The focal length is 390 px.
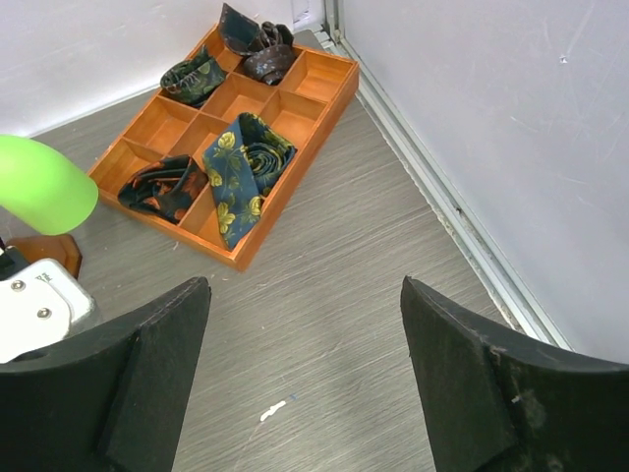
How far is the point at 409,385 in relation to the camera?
413 mm

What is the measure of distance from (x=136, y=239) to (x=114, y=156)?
0.127 meters

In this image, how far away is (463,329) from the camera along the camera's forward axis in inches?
3.63

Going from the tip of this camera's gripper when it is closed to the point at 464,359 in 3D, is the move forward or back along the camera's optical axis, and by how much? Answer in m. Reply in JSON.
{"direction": "back", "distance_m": 0.060}

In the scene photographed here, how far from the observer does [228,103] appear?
0.598m

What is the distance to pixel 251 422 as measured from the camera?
0.415 meters

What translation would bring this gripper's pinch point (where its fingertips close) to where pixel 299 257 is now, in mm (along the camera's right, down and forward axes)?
(-10, 3, 341)

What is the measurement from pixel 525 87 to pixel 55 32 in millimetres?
619

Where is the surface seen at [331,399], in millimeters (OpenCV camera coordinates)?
(24, 172, 416)

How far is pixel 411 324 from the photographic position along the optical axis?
0.135m

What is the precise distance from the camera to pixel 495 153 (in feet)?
1.430

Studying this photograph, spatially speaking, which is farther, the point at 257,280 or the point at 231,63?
the point at 231,63

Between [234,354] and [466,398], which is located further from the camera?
[234,354]

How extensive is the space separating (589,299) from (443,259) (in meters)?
0.150

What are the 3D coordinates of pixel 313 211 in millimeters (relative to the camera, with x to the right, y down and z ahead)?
(5, -38, 516)

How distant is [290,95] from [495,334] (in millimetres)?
524

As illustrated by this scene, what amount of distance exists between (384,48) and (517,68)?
27.4cm

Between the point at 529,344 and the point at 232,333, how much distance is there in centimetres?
41.0

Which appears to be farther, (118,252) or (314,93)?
(314,93)

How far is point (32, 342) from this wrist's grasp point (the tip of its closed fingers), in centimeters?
12.7

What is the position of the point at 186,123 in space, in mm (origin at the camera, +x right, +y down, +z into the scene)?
(-192, -183, 602)

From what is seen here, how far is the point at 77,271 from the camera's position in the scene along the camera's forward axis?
513 mm

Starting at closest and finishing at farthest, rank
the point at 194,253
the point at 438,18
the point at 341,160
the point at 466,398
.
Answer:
1. the point at 466,398
2. the point at 438,18
3. the point at 194,253
4. the point at 341,160

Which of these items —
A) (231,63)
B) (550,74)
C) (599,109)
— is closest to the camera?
(599,109)

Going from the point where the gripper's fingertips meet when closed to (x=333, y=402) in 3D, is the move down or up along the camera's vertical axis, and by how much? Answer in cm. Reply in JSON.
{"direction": "down", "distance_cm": 15.7}

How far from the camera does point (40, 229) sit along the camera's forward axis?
1.338 feet

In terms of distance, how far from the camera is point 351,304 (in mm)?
458
